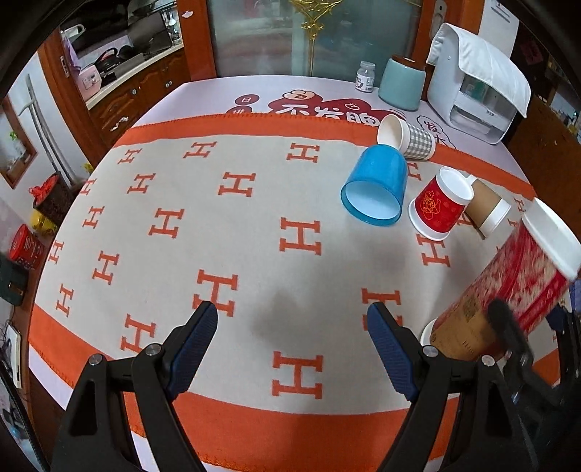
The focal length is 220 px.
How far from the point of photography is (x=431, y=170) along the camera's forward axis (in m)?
0.33

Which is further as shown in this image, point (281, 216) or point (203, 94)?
point (203, 94)

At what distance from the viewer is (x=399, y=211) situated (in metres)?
0.24

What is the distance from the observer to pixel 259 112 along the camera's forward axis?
0.40 meters

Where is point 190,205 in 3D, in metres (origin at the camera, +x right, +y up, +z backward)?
(-0.134, 0.056, -0.279)

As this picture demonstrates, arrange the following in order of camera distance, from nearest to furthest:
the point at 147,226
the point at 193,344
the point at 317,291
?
1. the point at 193,344
2. the point at 317,291
3. the point at 147,226

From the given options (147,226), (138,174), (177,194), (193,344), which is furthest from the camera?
(138,174)

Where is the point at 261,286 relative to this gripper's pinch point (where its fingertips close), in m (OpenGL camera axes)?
(-0.028, -0.007, -0.097)

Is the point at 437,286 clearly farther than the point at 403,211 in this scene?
No

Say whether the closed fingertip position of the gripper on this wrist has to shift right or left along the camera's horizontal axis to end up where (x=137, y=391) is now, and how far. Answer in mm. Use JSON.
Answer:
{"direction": "left", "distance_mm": 46}

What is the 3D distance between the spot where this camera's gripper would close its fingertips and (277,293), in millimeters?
96

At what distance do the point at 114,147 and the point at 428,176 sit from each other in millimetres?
672

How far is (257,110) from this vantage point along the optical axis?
16.09 inches

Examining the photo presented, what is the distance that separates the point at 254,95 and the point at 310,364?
55.6 centimetres

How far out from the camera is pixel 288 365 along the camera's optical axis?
19.0cm

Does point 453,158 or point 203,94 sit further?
point 203,94

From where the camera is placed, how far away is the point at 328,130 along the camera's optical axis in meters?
0.37

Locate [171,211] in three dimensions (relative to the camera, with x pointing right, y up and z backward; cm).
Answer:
(-16.2, 4.7, -27.4)

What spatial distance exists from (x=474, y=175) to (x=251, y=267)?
48.0 centimetres

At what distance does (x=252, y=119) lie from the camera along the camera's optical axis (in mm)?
385

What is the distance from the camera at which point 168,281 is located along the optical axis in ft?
0.74

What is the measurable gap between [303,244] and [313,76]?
64.2 cm

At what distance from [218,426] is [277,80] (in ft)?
2.42

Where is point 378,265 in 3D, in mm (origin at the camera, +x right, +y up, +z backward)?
(102, -22, -240)

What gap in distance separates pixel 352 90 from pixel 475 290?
584 mm

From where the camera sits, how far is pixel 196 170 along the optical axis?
0.31m

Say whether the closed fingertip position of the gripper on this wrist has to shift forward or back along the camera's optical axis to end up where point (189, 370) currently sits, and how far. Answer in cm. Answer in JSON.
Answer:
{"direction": "back", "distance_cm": 6.1}
